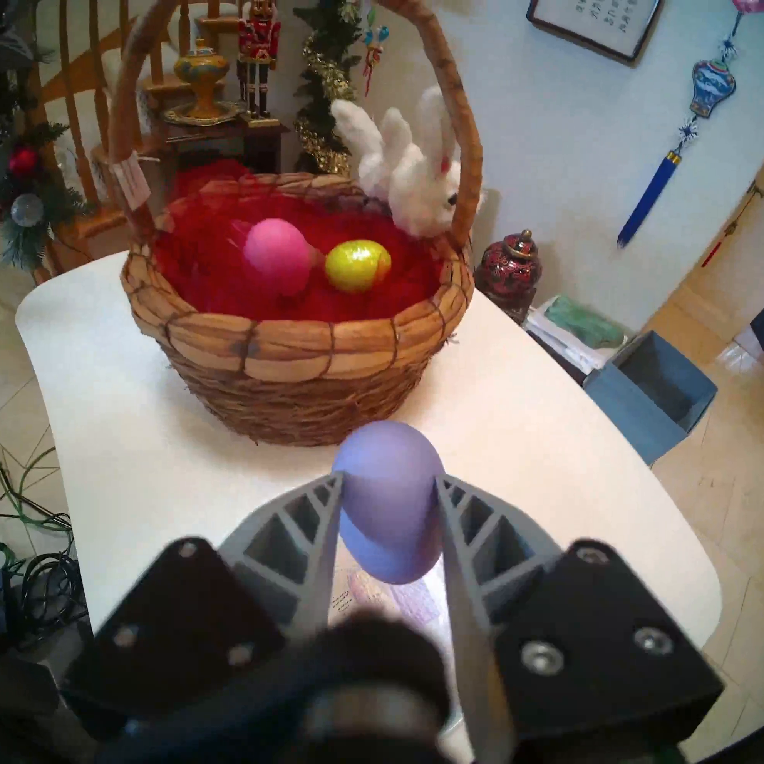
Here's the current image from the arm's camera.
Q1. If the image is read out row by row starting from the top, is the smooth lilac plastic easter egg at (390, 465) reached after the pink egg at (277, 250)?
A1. yes

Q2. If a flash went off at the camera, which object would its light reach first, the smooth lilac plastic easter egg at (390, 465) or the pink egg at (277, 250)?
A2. the smooth lilac plastic easter egg

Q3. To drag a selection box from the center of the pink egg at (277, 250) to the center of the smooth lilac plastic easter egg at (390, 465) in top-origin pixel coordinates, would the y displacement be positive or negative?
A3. positive

